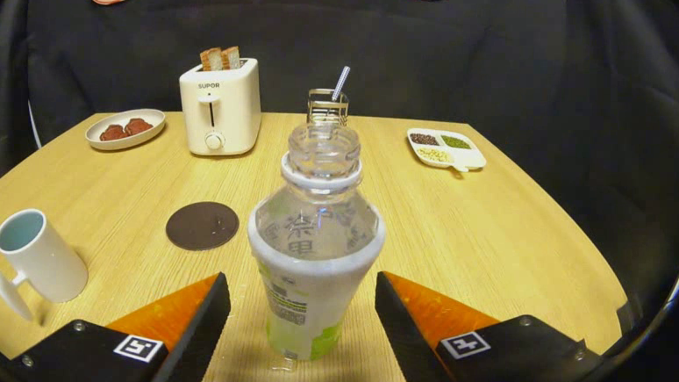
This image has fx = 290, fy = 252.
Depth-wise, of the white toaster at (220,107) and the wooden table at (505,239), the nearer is the wooden table.
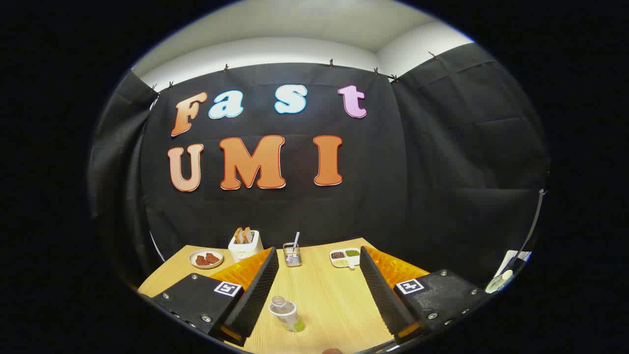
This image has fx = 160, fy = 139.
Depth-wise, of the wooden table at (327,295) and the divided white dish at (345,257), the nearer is the wooden table.
